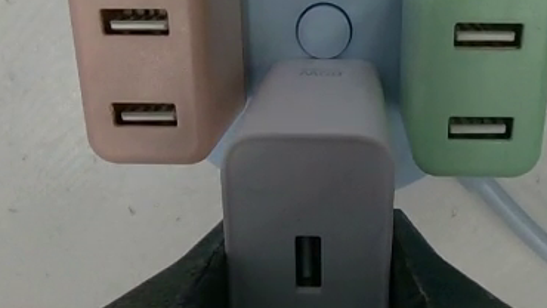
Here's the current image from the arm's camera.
If the wrist camera rolled 180 degrees about its lens axis, on which side of the round blue socket seen at (323, 28) would the green plug seen at (481, 14) appear, right or left?
left
If you walked around to the far side and faced the camera, would the round blue socket seen at (323, 28) be on your right or left relative to the green plug seen at (481, 14)?
right
